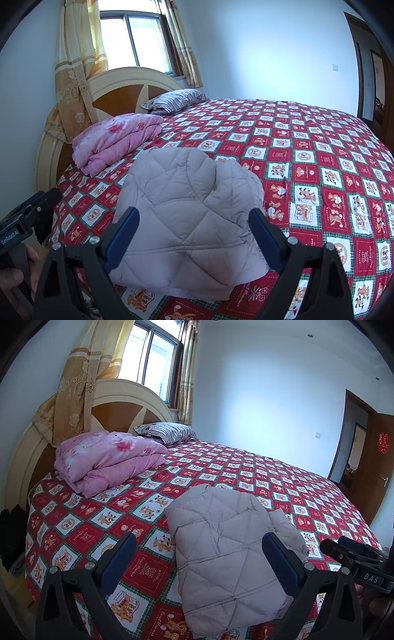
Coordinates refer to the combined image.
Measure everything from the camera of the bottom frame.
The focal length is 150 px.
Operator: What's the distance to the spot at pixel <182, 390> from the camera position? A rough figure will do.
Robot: That's 159 centimetres.
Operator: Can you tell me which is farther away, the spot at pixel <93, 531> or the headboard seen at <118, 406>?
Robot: I think the headboard seen at <118, 406>.
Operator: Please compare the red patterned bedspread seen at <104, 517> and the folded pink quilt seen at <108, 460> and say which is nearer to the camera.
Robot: The nearer one is the red patterned bedspread.
